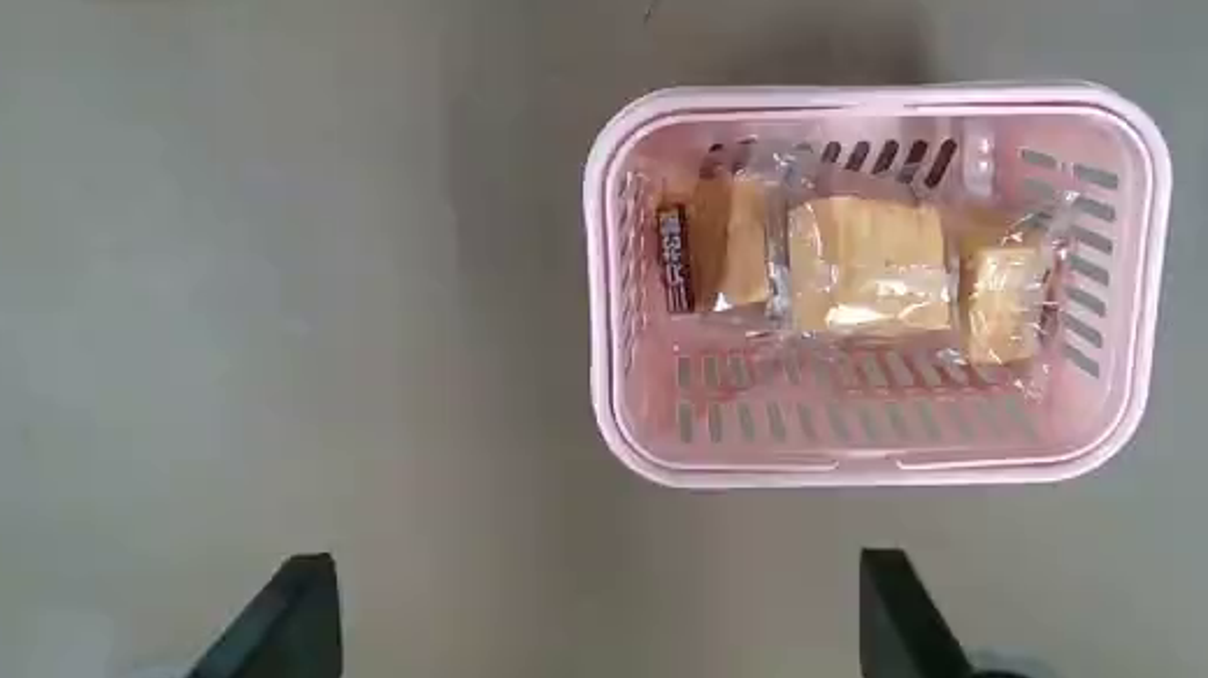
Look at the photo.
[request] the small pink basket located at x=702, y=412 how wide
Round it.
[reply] ~0.26 m
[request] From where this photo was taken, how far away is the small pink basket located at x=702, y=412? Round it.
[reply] ~0.51 m
